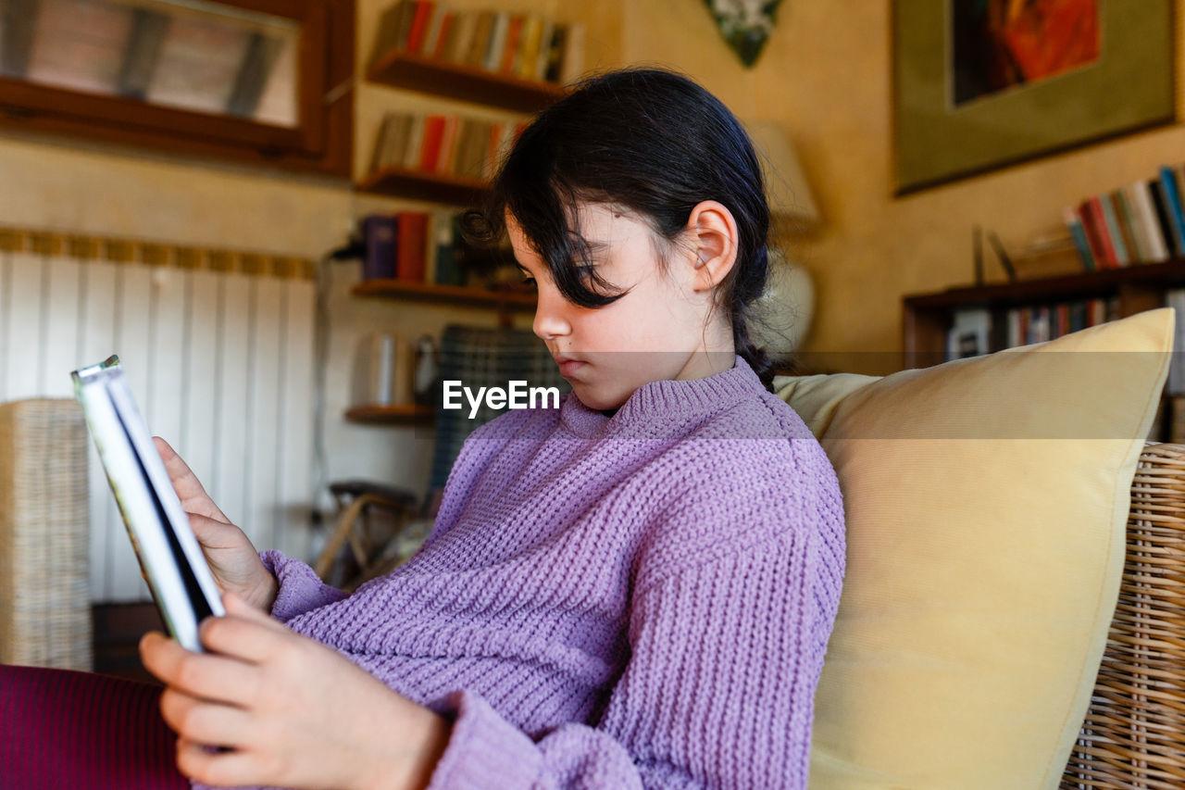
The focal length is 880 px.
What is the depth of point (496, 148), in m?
3.047
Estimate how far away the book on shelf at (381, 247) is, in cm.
294.7
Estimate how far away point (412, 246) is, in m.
2.980
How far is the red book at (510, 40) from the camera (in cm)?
305.5
